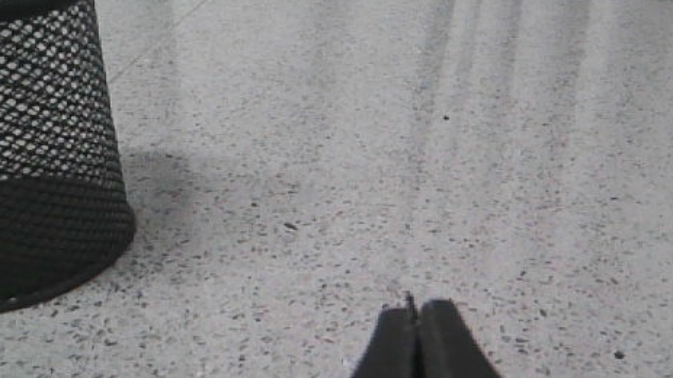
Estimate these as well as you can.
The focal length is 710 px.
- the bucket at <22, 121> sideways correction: Left: 111mm.
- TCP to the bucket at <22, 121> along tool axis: 97mm.
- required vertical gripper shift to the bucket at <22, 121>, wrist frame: Up: 11mm.
